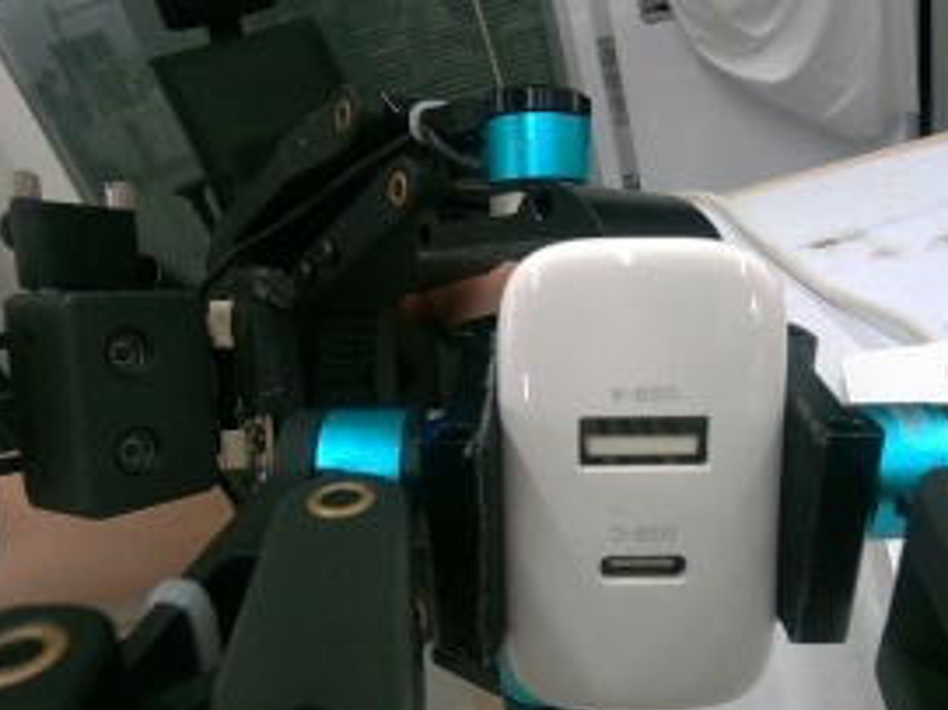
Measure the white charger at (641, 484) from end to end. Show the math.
Actual size ≈ 5.9 cm
Edges: (641, 239), (641, 708)
Size in the image = 708 - 239 = 469 px
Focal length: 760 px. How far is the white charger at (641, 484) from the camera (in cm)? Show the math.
Distance = focal length · actual size / size in the image = 760 · 5.9 / 469 = 9.6 cm
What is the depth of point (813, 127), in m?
1.802
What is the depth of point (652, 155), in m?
1.925
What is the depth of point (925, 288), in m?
0.389
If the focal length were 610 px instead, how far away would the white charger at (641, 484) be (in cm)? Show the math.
Distance = focal length · actual size / size in the image = 610 · 5.9 / 469 = 7.7 cm
